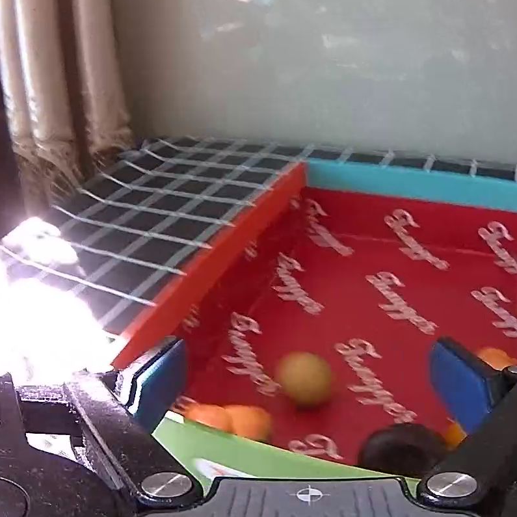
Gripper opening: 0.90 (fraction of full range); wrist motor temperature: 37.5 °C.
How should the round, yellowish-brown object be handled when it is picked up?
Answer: It should be grasped gently around its sides with light, even pressure so that it neither bruises nor rolls away.
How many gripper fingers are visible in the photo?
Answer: Two gripper fingers.
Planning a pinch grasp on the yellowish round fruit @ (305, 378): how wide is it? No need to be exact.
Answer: about 1 in
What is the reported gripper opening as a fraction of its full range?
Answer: The reported gripper opening is 0.90 of its full range.
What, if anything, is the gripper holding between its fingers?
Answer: The gripper is not holding anything, as its fingers are open and apart.
